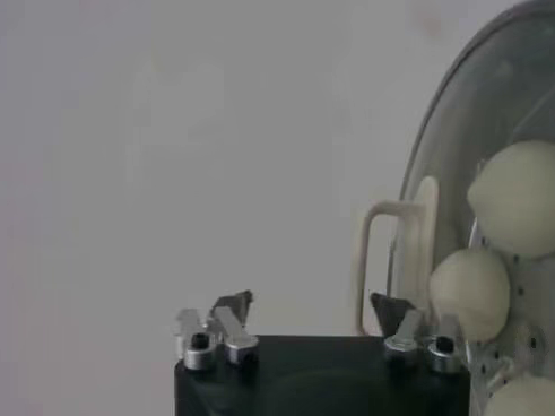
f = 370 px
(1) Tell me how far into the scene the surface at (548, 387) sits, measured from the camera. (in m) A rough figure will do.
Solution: approx. 0.21 metres
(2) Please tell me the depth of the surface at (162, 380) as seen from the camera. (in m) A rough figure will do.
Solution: approx. 0.55 metres
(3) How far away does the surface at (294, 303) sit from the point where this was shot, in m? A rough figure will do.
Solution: approx. 0.54 metres
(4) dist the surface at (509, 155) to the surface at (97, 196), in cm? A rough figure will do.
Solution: approx. 55 centimetres
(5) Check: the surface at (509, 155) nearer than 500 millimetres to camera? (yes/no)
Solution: yes
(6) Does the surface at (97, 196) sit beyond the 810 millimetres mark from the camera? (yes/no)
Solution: no
